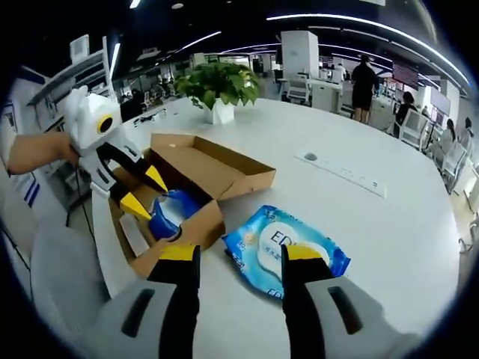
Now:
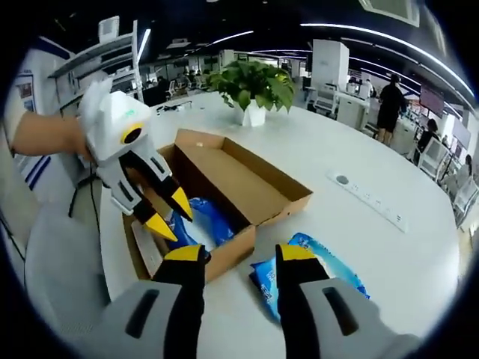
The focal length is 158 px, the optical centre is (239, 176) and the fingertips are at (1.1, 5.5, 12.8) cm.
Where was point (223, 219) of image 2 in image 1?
[193, 201]
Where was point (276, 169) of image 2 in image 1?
[241, 155]
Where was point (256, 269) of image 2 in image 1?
[226, 240]
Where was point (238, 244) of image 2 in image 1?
[206, 219]
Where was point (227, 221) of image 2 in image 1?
[197, 202]
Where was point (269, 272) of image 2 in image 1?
[239, 242]
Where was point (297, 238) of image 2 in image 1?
[262, 210]
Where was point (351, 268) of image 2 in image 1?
[321, 231]
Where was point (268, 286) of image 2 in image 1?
[239, 255]
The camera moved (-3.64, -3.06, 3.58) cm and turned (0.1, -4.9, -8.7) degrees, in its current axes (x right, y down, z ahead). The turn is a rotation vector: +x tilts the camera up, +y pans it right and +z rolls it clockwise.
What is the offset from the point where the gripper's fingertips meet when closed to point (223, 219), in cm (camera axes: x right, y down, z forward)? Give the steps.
Match in image 1: (193, 201)
Lens distortion: small
With the camera's turn undone = (193, 201) rotated by (-0.1, 4.9, 8.7) degrees = (204, 195)
Shift in y = 195 - 219 = -24 px
Pixels from centre = 195 - 176 = 19 px
Depth = (focal length * move down - pixels from centre * move ahead) / shift = (158 * (-3.06) - 19 * 3.58) / (-24) = (-483.48 - 68.02) / (-24) = -551.5 / (-24) = 23.0 cm
Right of the camera = (x - centre x) * depth / focal length = (223 - 239) * 23.0 / 158 = -2.3 cm
Down from the camera = (y - centre y) * depth / focal length = (219 - 176) * 23.0 / 158 = 6.3 cm
Offset = (right, down, depth) - fingertips = (-2.3, 6.3, 23.0) - (1.1, 5.5, 12.8) = (-3.4, 0.8, 10.2) cm
Between the fingers? no
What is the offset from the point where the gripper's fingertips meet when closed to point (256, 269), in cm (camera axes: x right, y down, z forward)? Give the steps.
Match in image 1: (226, 240)
Lens distortion: too large to triangulate
Depth by eye ≈ 17.3 cm
Right of the camera ≈ 2.1 cm
Down from the camera ≈ 11.7 cm
Offset = (right, down, depth) - fingertips = (2.1, 11.7, 17.3) - (1.1, 5.5, 12.8) = (1.0, 6.2, 4.5) cm
Between the fingers? no
